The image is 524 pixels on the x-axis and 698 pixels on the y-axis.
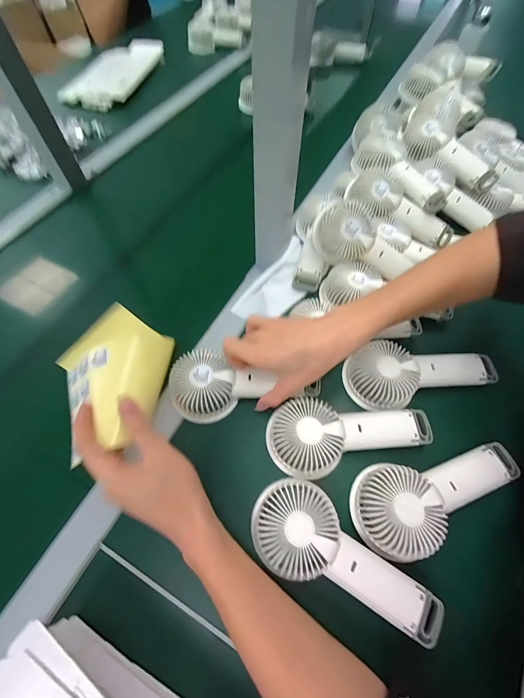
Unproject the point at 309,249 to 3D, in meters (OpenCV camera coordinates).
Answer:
(0.072, -0.151, 0.452)

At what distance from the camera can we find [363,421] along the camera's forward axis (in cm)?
34.3

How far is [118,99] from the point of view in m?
0.696

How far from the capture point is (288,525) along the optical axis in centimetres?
28.7

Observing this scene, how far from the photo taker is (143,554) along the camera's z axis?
1.051ft

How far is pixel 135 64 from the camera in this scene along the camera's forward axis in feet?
2.628

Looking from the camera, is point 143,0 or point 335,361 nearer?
point 335,361

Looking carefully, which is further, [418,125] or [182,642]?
[418,125]

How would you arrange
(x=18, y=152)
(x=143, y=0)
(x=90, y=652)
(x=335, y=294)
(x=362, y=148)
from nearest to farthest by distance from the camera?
1. (x=90, y=652)
2. (x=335, y=294)
3. (x=362, y=148)
4. (x=18, y=152)
5. (x=143, y=0)

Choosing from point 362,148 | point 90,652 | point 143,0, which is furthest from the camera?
point 143,0

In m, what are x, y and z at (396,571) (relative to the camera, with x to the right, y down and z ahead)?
(0.127, 0.211, 0.282)

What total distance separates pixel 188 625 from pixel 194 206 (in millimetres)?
643

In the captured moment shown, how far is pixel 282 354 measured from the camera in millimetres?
314

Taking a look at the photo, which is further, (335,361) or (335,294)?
(335,294)

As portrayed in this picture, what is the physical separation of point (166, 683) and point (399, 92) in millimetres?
1008

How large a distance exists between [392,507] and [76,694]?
28.0 cm

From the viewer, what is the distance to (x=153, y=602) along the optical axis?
287 millimetres

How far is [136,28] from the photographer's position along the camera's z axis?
101.3 centimetres

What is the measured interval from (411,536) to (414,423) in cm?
11.4

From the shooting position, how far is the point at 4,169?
1.951 feet

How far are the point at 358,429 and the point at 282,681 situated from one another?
0.214m

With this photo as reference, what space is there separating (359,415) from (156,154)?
689mm

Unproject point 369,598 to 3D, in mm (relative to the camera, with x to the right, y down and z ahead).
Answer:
(97, 225, 270)
